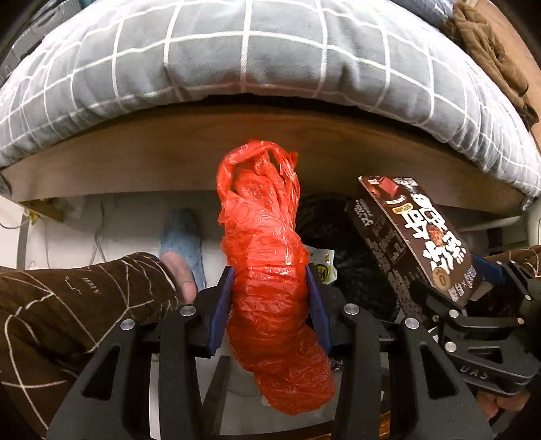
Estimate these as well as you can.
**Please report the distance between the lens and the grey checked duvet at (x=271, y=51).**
I'd say 91 millimeters.

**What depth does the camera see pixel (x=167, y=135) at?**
Maybe 180 millimeters.

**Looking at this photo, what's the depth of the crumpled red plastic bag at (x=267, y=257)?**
The camera is 101 millimeters from the crumpled red plastic bag at (x=267, y=257).

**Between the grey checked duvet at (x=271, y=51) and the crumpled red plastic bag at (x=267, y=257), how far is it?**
They're about 117 millimeters apart.

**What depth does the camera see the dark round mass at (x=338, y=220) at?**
It's roughly 374 millimeters from the lens.

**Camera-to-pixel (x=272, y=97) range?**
Approximately 159 millimeters.

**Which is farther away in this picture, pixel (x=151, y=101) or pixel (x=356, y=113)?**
Pixel (x=356, y=113) is further away.

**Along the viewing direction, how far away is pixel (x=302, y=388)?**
Maybe 88 millimeters.

